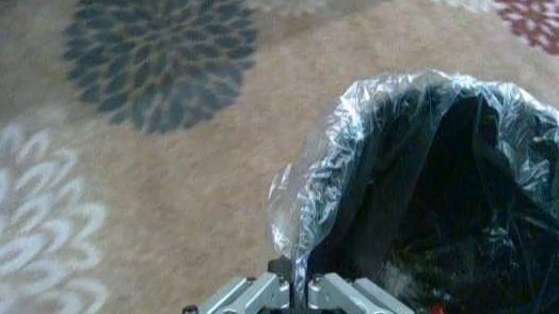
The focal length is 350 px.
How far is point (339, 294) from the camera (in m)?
0.15
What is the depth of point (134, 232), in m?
0.52
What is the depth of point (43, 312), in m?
0.46
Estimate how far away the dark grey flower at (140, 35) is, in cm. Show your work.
Physical size: about 35.0 cm
Opposite edges: (79, 4), (240, 87)
Apparent size = sqrt((240 - 79)^2 + (87 - 4)^2) = 181 px
Depth = focal length * physical size / apparent size = 350 * 35.0 / 181 = 67.7 cm
